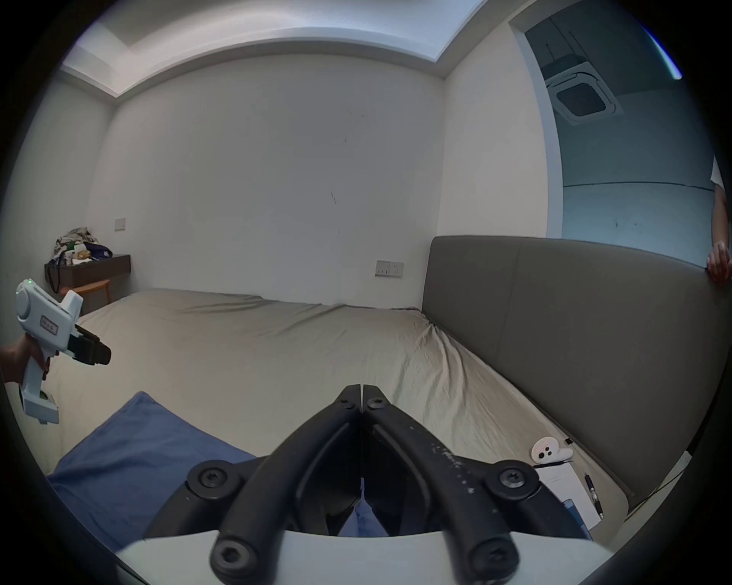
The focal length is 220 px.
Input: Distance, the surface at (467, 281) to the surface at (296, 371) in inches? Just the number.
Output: 30.8
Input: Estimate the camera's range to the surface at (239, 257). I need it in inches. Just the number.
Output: 46.6
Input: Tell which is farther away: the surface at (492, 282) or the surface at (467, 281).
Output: surface at (467, 281)
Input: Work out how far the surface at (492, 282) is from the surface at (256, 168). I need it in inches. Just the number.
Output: 55.3
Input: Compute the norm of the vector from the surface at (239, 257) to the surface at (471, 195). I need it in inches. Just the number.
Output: 54.2
